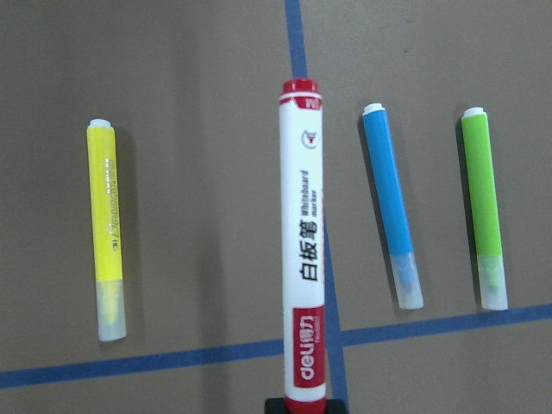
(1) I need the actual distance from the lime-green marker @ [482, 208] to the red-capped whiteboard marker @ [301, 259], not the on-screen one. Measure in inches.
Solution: 7.0 in
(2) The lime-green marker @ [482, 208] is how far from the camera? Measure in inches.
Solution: 10.3 in
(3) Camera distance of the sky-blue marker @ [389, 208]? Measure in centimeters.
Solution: 25.6 cm
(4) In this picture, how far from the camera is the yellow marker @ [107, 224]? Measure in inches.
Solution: 9.5 in
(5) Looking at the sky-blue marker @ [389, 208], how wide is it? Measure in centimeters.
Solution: 1.5 cm
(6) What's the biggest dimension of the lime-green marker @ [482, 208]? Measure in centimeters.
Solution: 13.4 cm
